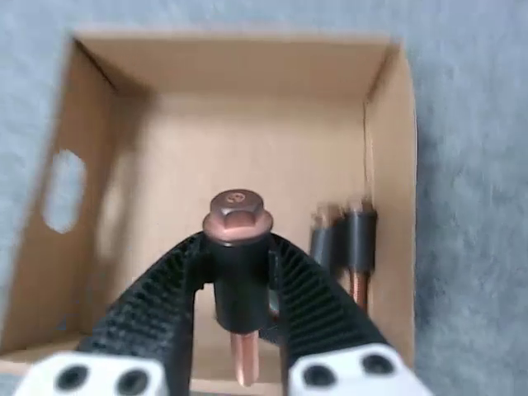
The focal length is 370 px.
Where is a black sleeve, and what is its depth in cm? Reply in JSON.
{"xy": [238, 285], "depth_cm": 12.2}
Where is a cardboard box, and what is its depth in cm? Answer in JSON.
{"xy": [235, 157], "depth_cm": 24.3}
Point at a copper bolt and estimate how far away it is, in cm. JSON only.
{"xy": [238, 213], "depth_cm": 11.5}
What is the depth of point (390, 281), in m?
0.207
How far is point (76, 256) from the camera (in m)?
0.225
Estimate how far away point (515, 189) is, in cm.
23.0
